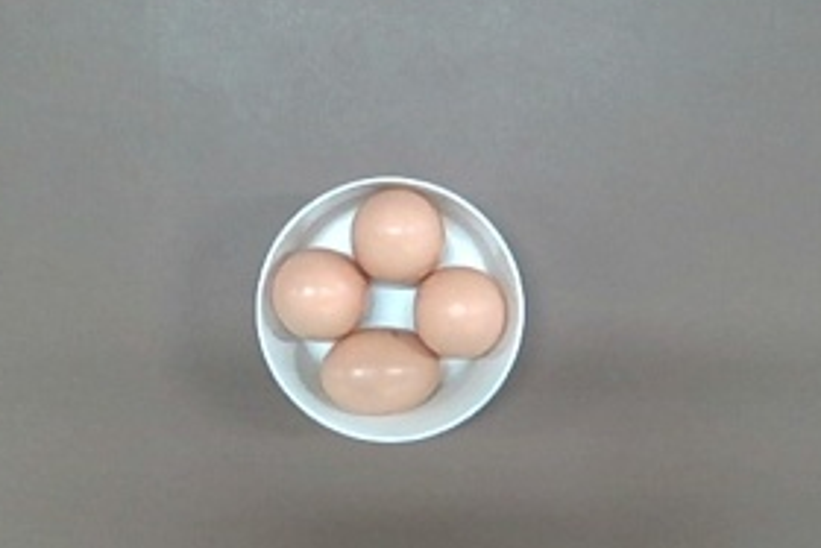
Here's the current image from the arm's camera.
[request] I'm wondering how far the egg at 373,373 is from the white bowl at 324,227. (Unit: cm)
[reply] 7.3 cm
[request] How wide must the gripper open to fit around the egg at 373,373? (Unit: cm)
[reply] 5.3 cm
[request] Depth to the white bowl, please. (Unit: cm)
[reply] 52.7 cm
